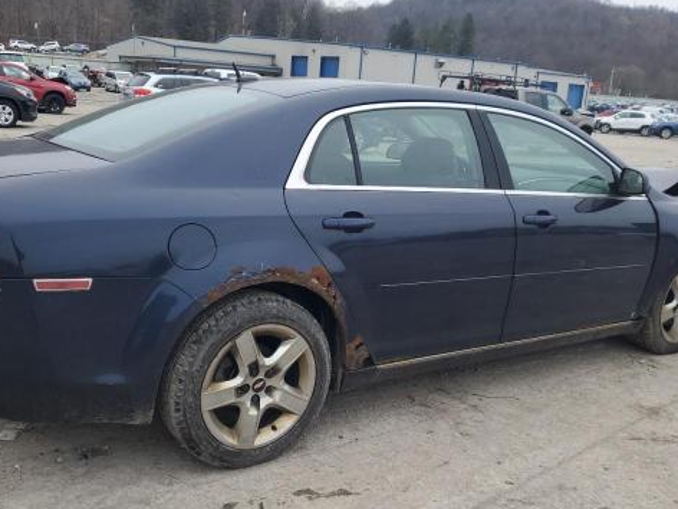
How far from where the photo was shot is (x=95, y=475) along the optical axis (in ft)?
9.94

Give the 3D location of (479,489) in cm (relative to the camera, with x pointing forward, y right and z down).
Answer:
(314, 59, 99)

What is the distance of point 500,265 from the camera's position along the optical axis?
374cm

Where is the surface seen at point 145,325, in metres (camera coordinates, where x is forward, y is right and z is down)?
(2.78, -0.72, 0.26)

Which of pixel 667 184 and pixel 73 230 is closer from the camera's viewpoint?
pixel 73 230

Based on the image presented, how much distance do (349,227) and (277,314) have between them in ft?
1.63

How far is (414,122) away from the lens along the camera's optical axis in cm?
365

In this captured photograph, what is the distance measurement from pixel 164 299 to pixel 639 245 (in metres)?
2.94

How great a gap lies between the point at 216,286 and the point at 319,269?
0.48 metres

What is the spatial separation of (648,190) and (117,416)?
3313 millimetres

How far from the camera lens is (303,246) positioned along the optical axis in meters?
3.11

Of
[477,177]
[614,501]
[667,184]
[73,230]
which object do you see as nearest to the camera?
[73,230]

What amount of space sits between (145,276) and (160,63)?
7114 centimetres

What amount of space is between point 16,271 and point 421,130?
1.98 m

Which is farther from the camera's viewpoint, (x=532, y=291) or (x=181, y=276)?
(x=532, y=291)

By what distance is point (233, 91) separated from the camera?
3664mm

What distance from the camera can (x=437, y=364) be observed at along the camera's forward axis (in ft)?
12.2

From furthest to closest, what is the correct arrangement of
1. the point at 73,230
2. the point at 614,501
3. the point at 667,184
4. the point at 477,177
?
the point at 667,184
the point at 477,177
the point at 614,501
the point at 73,230

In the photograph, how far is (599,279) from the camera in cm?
426

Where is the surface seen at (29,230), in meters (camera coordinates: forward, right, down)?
(2.58, -1.07, -0.08)

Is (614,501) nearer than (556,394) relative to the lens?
Yes

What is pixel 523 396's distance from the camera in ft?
13.6

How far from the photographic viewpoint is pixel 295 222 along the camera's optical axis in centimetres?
310
